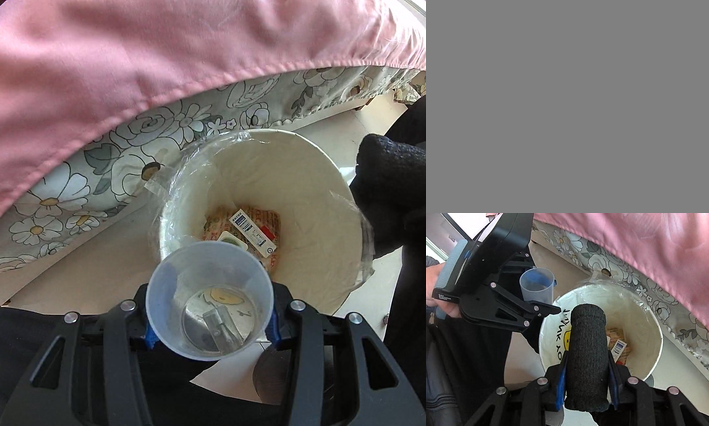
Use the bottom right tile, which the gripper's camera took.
Does the black sock at (587, 354) surpass 0.013 meters in width? Return JSON.
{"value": true}
I want to know how far the black sock at (587, 354) is from the camera. Answer in m. Return JSON.
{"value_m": 0.091}
